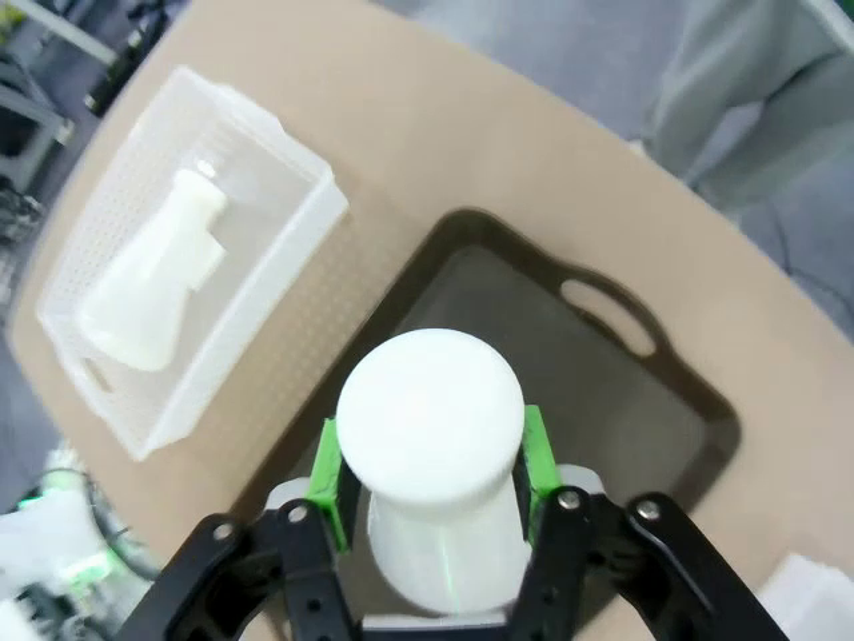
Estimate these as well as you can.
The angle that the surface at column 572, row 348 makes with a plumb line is 89°.
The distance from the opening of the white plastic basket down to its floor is 0.08 m.
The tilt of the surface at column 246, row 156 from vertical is 88°.
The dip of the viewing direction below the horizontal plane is 78°.
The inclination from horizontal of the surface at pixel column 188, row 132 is 86°.
